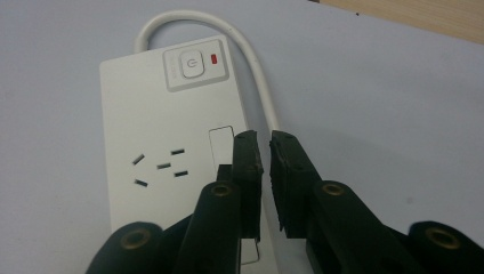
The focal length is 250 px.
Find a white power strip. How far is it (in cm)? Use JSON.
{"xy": [175, 119], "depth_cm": 14.6}
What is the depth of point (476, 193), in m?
0.15
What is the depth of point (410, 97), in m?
0.16
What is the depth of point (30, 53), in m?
0.19
